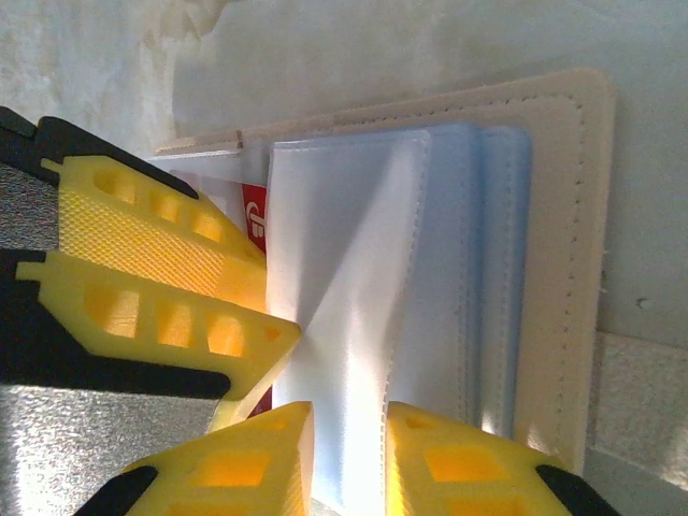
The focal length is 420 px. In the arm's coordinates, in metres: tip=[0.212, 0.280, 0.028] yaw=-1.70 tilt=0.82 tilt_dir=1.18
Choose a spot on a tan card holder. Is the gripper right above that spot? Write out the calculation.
Tan card holder: at (559, 269)
Where the gripper would land: (373, 406)
Error right in the picture ≈ 0.033 m
Error up in the picture ≈ 0.038 m
Picture right, in the arm's axes = (cos(yaw), sin(yaw)) = (cos(-1.70), sin(-1.70)) = (-0.129, -0.992)
Picture up, in the arm's axes = (-sin(yaw), cos(yaw)) = (0.992, -0.129)
Move = error right * picture right + error up * picture up = 0.033 * (-0.129, -0.992) + 0.038 * (0.992, -0.129) = (0.033, -0.038) m
Target = tip + move = (0.212, 0.280) + (0.033, -0.038) = (0.245, 0.242) m
Length of the move = sqrt(0.033^2 + (-0.038)^2) = 0.050 m
Lined up (within 0.02 m)? 0.050 >= 0.02, so no
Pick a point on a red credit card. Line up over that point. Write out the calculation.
Red credit card: at (256, 215)
Where the gripper would land: (373, 406)
Error right in the picture ≈ -0.050 m
Error up in the picture ≈ 0.039 m
Picture right, in the arm's axes = (cos(yaw), sin(yaw)) = (cos(-1.70), sin(-1.70)) = (-0.129, -0.992)
Picture up, in the arm's axes = (-sin(yaw), cos(yaw)) = (0.992, -0.129)
Move = error right * picture right + error up * picture up = -0.050 * (-0.129, -0.992) + 0.039 * (0.992, -0.129) = (0.045, 0.045) m
Target = tip + move = (0.212, 0.280) + (0.045, 0.045) = (0.257, 0.325) m
Length of the move = sqrt(0.045^2 + 0.045^2) = 0.064 m
Lined up to begin with (within 0.02 m)? 0.064 >= 0.02, so no
